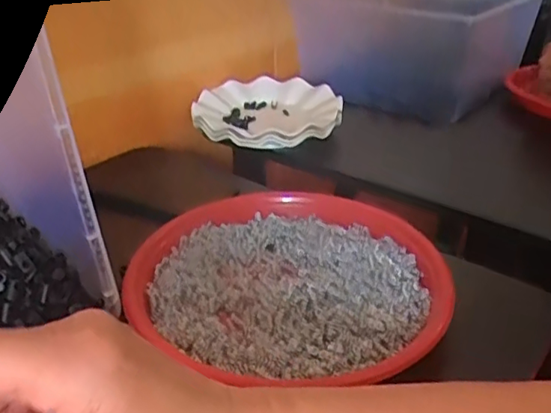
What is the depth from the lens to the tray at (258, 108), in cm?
71.7
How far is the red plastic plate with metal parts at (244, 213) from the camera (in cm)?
44.0
